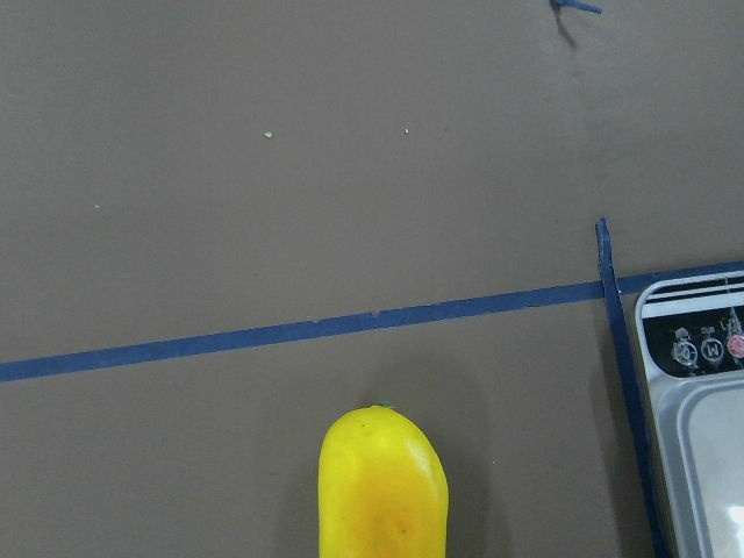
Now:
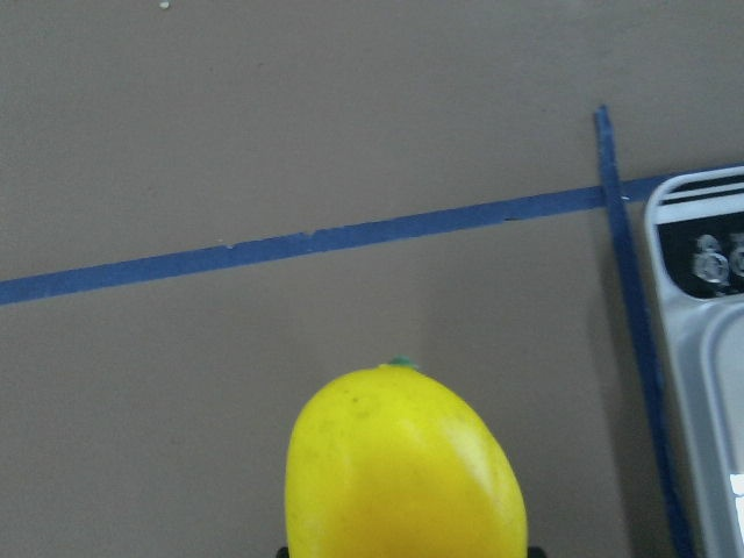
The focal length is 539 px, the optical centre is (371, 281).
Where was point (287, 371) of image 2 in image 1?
hidden
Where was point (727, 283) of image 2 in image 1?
[696, 365]
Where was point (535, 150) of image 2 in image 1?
[551, 253]
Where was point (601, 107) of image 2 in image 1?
[601, 219]
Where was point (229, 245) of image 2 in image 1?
[315, 321]
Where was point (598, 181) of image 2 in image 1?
[599, 278]
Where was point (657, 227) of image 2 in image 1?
[643, 320]
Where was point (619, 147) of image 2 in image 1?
[616, 251]
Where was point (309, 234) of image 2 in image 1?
[375, 314]
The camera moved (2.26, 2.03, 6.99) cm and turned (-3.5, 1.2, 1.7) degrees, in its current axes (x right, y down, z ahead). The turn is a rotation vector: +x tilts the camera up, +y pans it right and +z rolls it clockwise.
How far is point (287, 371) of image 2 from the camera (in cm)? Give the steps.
In image 1: hidden, so can't triangulate
Depth: about 22.4 cm
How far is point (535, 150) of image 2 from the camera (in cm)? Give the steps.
In image 1: (551, 253)
Lens distortion: small
With the camera's turn undone = (551, 253) rotated by (3.5, -1.2, -1.7) degrees = (538, 215)
Disparity in y = 215 - 150 = 65 px
Pixels from centre = 215 - 281 = -66 px
Depth = (focal length * move down - pixels from centre * move ahead) / disparity = (539 * 2.03 - (-66) * 6.99) / 65 = (1094.17 - (-461.34)) / 65 = 1555.51 / 65 = 23.9 cm
